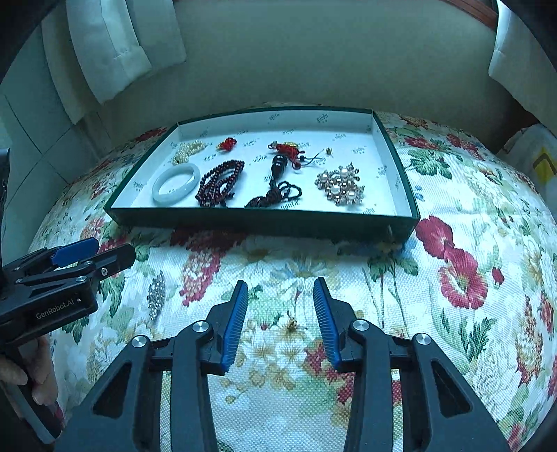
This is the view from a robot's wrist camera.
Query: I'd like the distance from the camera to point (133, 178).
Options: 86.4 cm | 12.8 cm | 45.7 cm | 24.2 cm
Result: 24.2 cm
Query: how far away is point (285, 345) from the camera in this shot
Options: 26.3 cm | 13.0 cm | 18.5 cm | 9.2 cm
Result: 13.0 cm
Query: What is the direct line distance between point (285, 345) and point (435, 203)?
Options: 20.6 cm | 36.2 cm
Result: 20.6 cm
